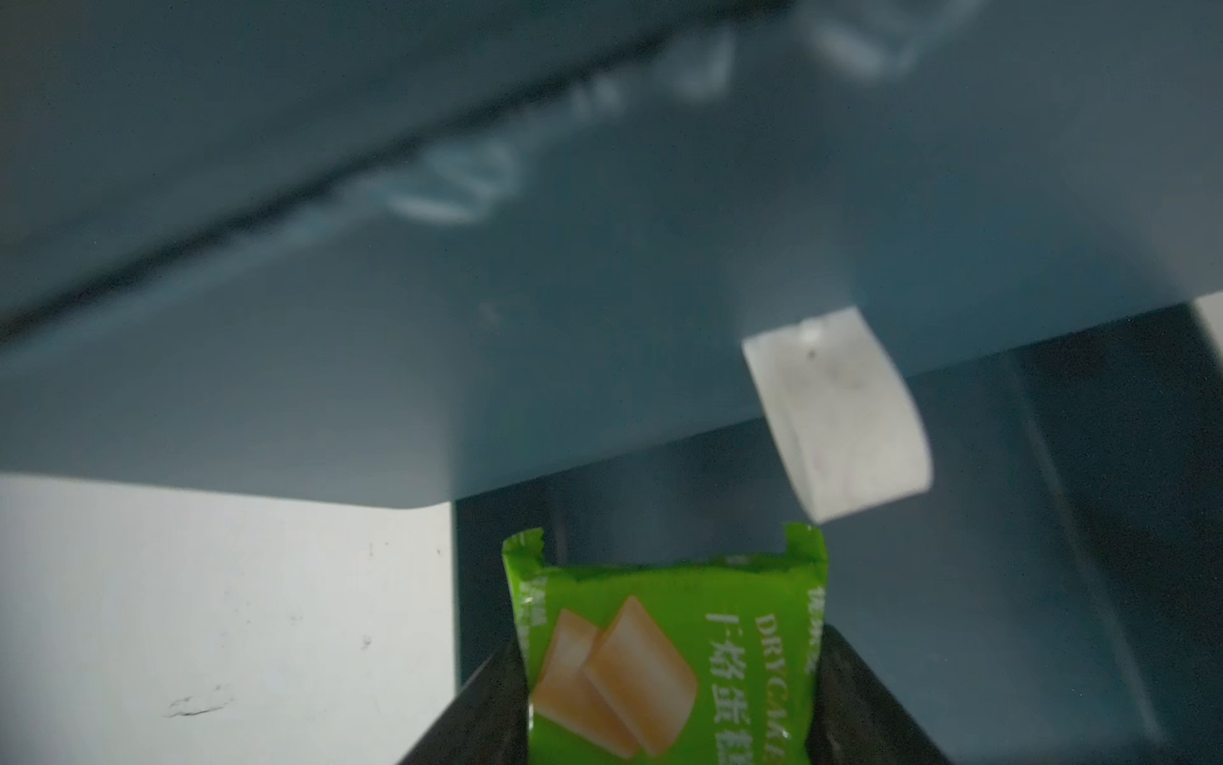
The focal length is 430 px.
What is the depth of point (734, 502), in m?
0.165
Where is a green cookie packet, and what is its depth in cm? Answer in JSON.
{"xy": [669, 657], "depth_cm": 6.9}
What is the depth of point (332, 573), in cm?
20.0
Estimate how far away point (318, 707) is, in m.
0.184
